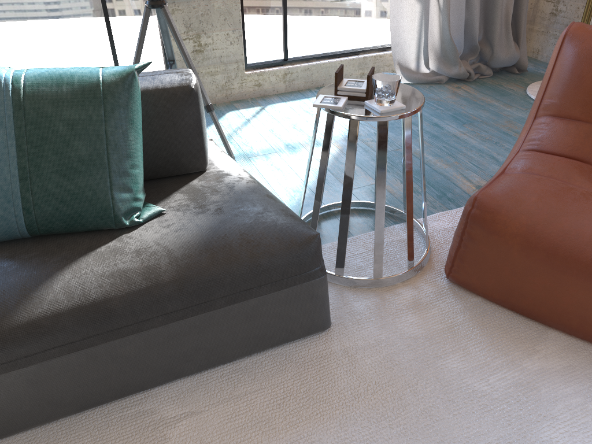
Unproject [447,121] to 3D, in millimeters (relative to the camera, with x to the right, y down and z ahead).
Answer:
(905, -598, 3057)

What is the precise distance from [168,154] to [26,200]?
1.58 ft

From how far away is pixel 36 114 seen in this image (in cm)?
136

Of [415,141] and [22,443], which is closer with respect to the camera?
[22,443]

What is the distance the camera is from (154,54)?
10.2ft

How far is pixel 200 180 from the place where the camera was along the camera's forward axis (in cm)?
173

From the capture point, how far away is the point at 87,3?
9.32 ft

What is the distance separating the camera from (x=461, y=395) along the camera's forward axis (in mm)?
1436

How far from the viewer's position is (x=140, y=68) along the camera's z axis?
148 centimetres

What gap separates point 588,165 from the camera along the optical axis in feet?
5.94

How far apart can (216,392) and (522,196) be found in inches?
44.1

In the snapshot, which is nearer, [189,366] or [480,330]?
[189,366]

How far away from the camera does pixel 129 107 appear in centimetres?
145

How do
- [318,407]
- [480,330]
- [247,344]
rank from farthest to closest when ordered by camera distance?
[480,330]
[247,344]
[318,407]

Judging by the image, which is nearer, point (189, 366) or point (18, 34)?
point (189, 366)

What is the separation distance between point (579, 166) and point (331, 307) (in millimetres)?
1000

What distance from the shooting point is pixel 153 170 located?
1.72 meters

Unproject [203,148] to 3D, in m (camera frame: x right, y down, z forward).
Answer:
(-0.32, -0.25, 1.76)

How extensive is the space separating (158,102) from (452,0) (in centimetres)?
255

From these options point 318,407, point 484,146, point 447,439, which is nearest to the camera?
point 447,439

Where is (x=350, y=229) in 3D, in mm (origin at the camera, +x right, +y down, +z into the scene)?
(225, 30, 2136)

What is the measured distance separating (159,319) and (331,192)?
4.00ft

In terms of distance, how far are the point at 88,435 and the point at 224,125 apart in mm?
2056
